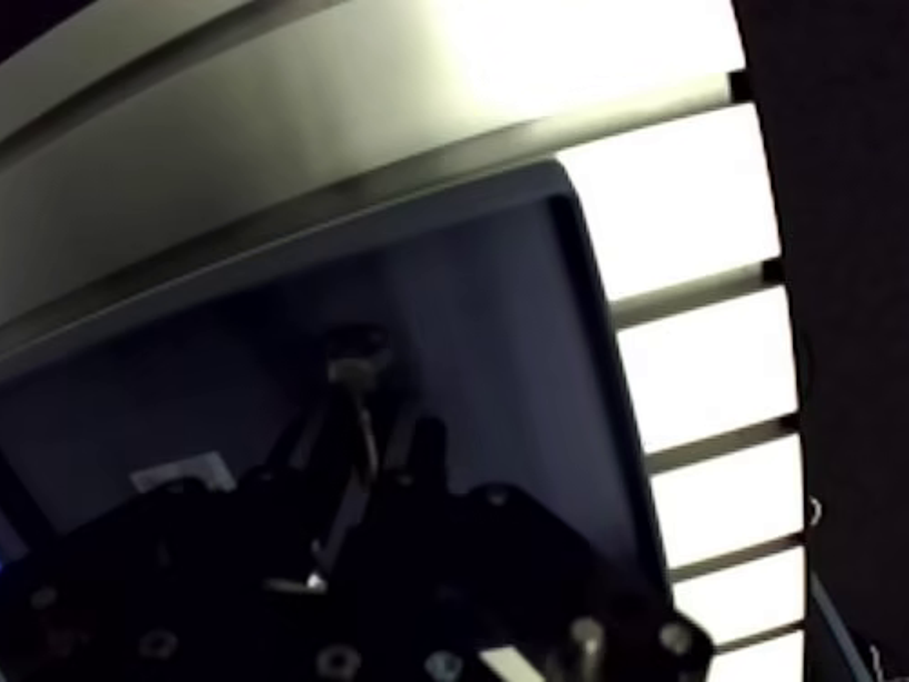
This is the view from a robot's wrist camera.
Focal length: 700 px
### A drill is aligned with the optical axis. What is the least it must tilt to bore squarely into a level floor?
~26°.

